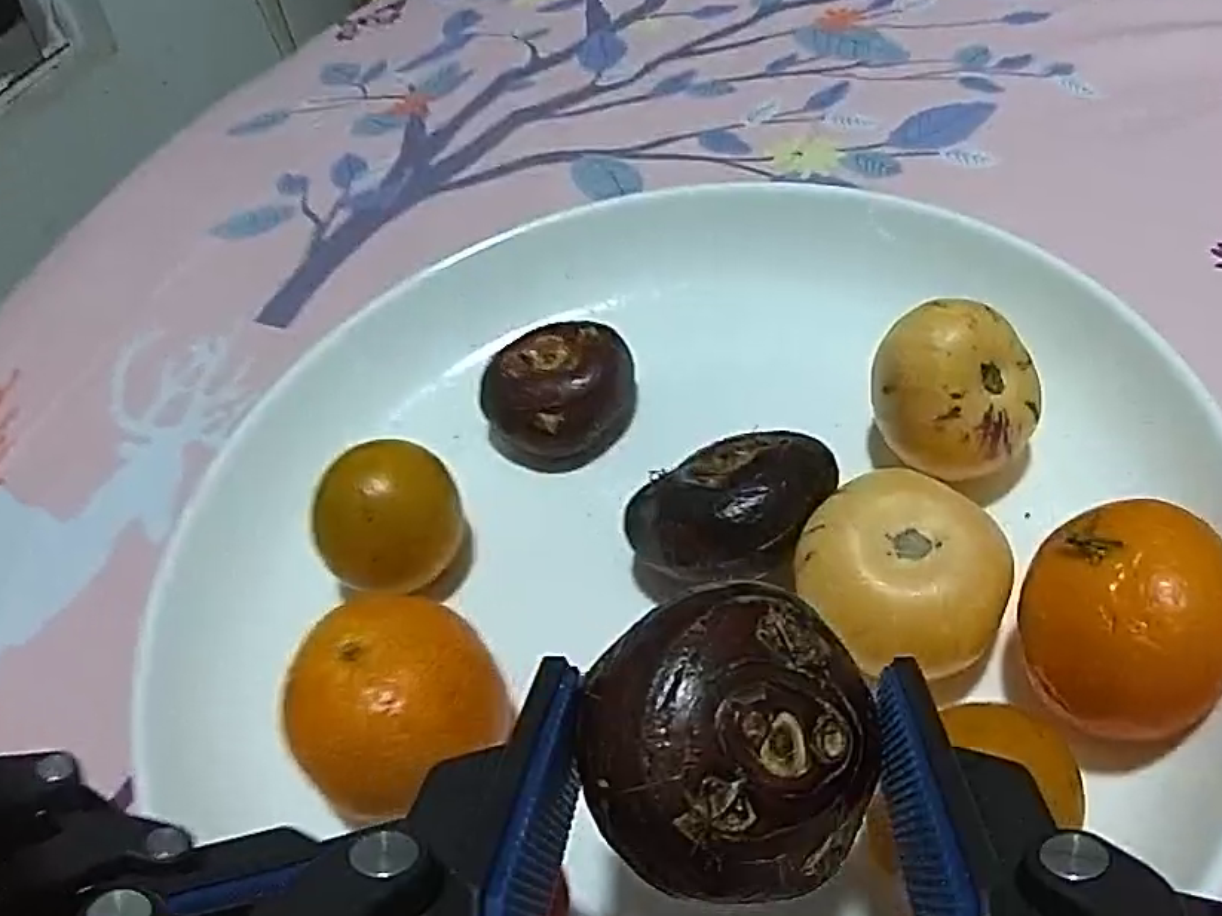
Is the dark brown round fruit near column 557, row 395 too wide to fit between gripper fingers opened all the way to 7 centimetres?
no
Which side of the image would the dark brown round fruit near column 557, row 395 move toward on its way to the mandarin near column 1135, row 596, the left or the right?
right
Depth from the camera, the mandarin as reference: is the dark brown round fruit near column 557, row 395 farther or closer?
farther
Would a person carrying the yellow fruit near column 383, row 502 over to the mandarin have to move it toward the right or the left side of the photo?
right
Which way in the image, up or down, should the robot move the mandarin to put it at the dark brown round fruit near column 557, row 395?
up
